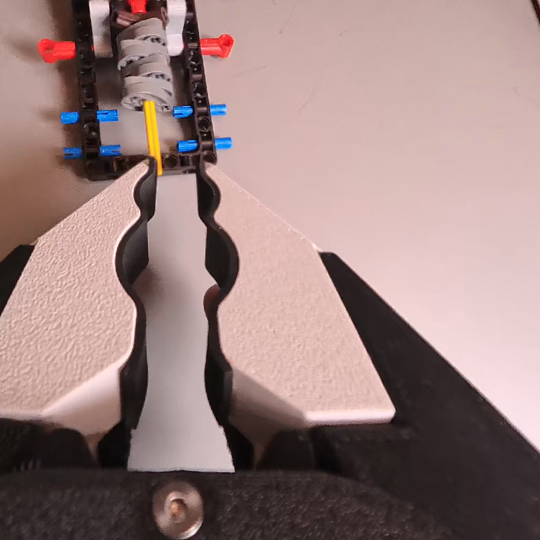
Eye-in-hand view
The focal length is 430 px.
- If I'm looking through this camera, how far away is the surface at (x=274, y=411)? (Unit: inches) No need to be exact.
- ~3 in
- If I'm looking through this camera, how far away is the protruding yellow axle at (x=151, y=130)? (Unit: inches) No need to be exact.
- ~6 in
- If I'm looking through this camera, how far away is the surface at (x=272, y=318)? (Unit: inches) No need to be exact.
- ~3 in
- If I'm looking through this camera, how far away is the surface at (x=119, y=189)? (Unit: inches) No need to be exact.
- ~4 in
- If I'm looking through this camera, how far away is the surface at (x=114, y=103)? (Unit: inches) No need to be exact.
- ~7 in
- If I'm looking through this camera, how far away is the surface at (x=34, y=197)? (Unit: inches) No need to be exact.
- ~6 in
